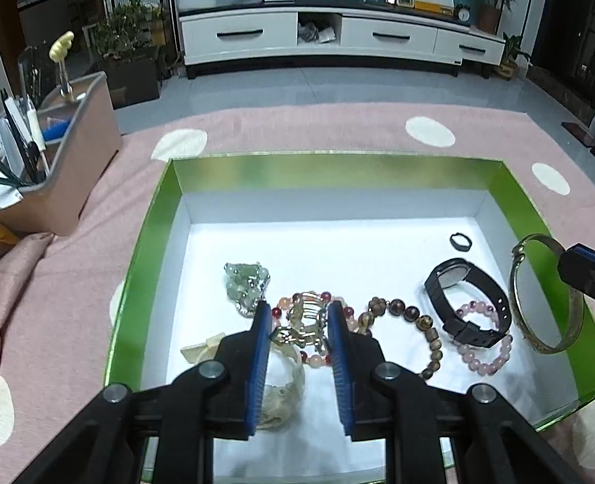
Distance of the point at (412,48) from the lens? Measure in m. Number only.
1.53
Between the point at (91,43) and the point at (303,53), what's closest to the camera?
point at (303,53)
I want to know how far the point at (282,97) is from the point at (84,183). Measure in m. Number only.
1.25
the depth at the point at (282,97)? Measure in m. Number only.
1.37
What's the distance from my viewpoint to the point at (353,303)? Measure in m. Number only.
0.23
From the camera's point of view, which is nearer: the point at (384,428) or the point at (84,183)?
point at (384,428)
